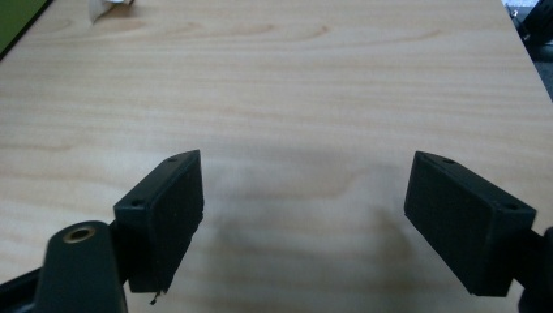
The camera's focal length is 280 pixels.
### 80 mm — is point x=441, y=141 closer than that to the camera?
No.

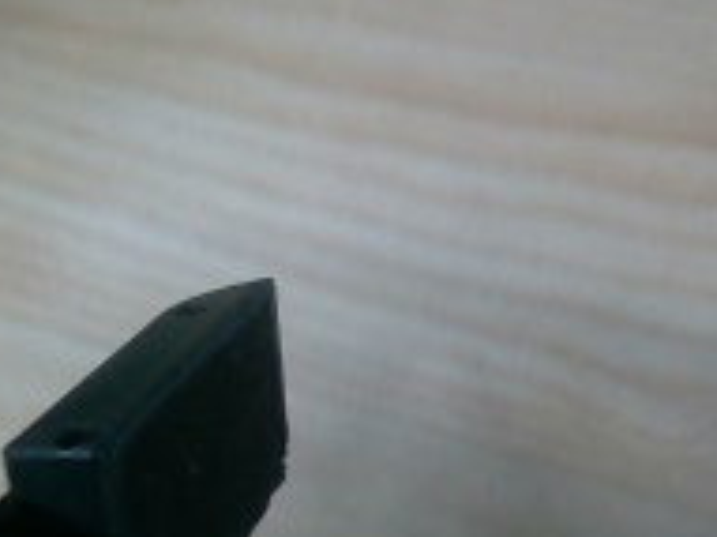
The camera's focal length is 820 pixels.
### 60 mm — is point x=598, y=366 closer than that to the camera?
No.

